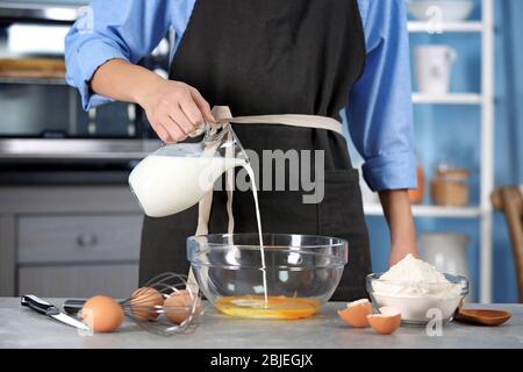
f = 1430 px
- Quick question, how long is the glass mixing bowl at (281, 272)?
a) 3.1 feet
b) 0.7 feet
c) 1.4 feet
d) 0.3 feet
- b
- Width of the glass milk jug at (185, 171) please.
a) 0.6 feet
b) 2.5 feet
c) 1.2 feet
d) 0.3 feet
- d
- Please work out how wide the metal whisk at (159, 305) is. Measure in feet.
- 0.3 feet
